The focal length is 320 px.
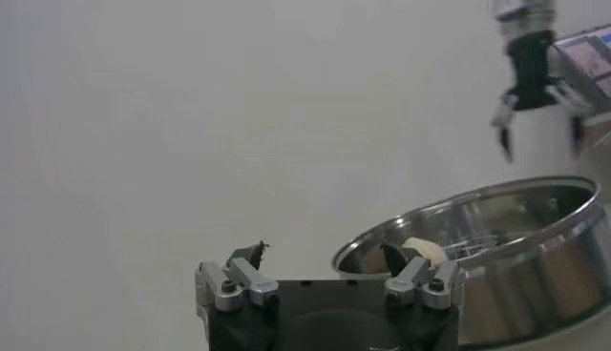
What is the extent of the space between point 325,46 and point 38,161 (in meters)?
0.634

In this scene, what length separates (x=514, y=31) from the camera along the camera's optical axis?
0.500 m

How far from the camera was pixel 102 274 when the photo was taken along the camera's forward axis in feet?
1.934

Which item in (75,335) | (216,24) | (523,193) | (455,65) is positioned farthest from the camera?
(455,65)

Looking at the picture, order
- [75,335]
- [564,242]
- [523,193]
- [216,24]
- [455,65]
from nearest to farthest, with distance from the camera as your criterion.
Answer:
[564,242], [523,193], [75,335], [216,24], [455,65]

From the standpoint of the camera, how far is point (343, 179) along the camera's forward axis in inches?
28.16

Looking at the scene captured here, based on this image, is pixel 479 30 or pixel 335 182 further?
pixel 479 30

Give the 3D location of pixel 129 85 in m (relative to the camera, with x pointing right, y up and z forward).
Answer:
(-0.359, 0.185, 0.630)

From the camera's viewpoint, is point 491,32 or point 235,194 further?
point 491,32

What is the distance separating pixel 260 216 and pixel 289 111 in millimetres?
242

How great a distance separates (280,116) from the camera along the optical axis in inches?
27.43

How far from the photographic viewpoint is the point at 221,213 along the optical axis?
648mm

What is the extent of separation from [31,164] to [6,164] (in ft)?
0.125

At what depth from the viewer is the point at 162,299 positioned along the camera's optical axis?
1.994 ft

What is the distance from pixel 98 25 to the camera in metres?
0.625

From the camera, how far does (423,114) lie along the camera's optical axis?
31.25 inches

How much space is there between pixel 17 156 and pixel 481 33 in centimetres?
113.7

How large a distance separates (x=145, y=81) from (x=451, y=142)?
729 mm

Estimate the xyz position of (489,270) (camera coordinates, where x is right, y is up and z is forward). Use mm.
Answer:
(136, -70, 232)

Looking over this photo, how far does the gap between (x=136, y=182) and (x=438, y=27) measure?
2.748 feet

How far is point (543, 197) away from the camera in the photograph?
1.257ft

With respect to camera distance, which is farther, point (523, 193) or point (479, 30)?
point (479, 30)

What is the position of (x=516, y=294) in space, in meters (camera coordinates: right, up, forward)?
(0.156, -0.087, 0.231)
